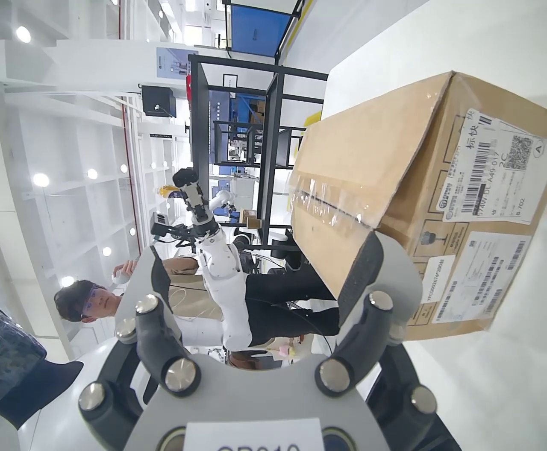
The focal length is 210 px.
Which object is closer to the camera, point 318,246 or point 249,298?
point 318,246

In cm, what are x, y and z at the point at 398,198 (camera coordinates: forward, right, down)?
(18.0, 11.5, -2.5)

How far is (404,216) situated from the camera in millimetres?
175

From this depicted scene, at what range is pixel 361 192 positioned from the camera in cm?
21.8

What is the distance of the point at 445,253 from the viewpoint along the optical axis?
180 millimetres

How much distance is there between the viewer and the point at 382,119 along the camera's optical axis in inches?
7.40

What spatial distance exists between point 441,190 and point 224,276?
513 millimetres

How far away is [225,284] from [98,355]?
0.301 meters

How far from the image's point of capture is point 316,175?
0.348 m

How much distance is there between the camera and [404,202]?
0.175 meters

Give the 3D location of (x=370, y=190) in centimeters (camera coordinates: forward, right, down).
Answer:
(20.4, 10.1, -3.6)

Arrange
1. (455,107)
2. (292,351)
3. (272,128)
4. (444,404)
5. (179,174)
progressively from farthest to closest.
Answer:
(292,351)
(272,128)
(179,174)
(444,404)
(455,107)

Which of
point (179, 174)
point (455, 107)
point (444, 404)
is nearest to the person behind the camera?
point (455, 107)

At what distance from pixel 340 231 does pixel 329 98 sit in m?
0.592

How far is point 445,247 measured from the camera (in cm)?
17.8

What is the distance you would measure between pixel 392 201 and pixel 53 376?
658 mm

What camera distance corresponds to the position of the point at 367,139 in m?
0.210

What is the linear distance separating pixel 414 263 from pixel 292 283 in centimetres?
84.1

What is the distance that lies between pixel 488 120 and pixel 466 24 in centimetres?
23.2

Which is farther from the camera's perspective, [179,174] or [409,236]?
[179,174]

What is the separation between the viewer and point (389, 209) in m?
0.191

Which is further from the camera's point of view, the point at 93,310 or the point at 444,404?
the point at 93,310

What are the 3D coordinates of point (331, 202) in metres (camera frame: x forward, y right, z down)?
(0.290, 0.088, -0.034)
